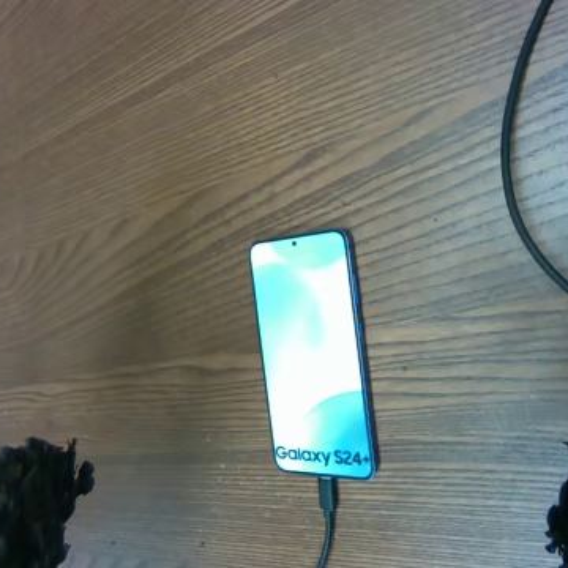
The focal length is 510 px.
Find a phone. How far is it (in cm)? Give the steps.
Pixel: (313, 344)
Opposite edges: (298, 235), (328, 475)
Size in the image = √((328 - 298)² + (475 - 235)²) = 242 px
Physical size ≈ 15.7 cm
Distance from the camera = focal length × physical size / size in the image = 510 × 15.7 / 242 = 33.1 cm
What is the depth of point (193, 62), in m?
0.371
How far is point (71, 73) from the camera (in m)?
0.432
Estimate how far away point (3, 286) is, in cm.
49.7
